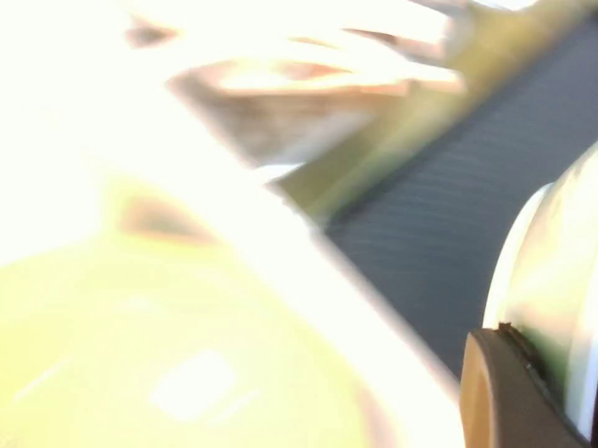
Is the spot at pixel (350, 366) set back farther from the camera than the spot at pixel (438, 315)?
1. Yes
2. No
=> 2
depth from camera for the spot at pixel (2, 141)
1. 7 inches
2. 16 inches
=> 2
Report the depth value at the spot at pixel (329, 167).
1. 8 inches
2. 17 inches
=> 2
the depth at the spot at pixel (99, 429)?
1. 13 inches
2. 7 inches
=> 1
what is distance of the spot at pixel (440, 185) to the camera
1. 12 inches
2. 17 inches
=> 2
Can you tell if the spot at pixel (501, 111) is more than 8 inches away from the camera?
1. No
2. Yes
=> 2
